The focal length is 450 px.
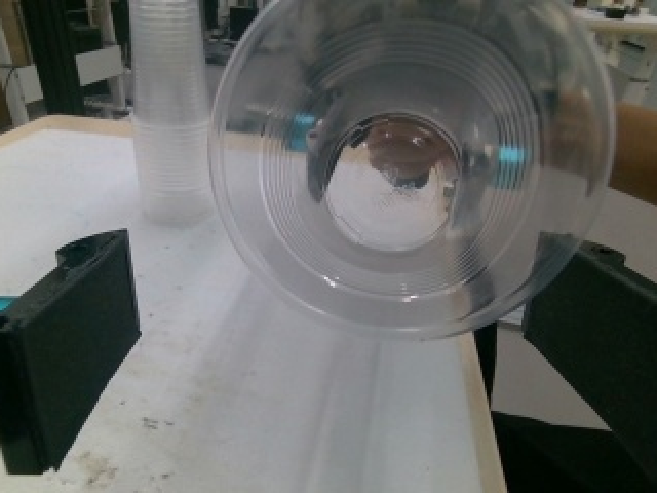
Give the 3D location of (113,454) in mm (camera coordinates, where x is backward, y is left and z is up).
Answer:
(-203, 102, -100)

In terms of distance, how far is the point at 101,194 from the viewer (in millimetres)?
418

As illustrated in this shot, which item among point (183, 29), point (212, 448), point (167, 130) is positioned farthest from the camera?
point (167, 130)

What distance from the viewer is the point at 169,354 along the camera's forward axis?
0.854 ft

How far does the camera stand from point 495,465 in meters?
0.225

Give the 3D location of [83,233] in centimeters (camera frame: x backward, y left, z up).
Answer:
(-35.8, 20.7, 1.1)

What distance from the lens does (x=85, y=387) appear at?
0.251 feet

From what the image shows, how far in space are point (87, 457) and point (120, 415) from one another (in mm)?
25

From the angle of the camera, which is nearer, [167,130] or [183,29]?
[183,29]

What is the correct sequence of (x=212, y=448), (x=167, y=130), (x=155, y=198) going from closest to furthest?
(x=212, y=448), (x=167, y=130), (x=155, y=198)

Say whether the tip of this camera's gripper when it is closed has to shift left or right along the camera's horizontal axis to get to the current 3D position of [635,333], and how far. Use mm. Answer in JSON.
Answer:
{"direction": "right", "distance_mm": 51}

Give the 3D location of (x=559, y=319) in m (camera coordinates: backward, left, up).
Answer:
(-0.094, -0.046, -0.015)

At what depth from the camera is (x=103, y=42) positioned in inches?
90.69

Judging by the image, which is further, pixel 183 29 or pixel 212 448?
pixel 183 29

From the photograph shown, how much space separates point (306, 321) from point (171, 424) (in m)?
0.109

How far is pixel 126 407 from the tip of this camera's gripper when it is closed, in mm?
173

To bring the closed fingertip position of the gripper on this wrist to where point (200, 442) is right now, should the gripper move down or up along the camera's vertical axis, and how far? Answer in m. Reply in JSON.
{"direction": "down", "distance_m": 0.090}

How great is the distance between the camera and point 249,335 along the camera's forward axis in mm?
281

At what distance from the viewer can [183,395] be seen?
9.33 inches

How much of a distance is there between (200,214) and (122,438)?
0.217 m

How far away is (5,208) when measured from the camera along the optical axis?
37.9 cm

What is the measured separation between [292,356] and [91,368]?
19.8cm

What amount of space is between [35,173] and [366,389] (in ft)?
1.352

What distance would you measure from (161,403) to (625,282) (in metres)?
0.220

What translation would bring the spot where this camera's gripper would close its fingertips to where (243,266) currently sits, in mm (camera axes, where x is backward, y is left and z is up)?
(-230, 67, -8)

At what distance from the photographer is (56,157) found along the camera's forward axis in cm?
48.2
